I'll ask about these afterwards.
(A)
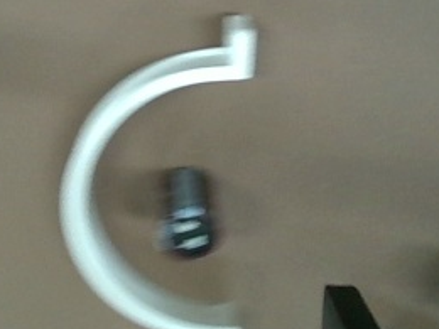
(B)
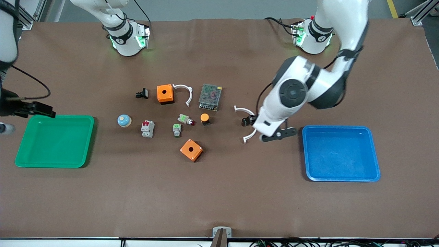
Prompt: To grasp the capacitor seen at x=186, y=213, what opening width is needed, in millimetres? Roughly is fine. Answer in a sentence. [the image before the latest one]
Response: Measured across, the capacitor seen at x=186, y=213 comes to 25mm.

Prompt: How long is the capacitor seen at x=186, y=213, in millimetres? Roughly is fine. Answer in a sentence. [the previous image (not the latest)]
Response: The true length of the capacitor seen at x=186, y=213, not its pixel size, is 49mm.

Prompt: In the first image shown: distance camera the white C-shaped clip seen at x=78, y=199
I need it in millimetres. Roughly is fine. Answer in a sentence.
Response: Looking through the camera, the white C-shaped clip seen at x=78, y=199 is about 334mm away.

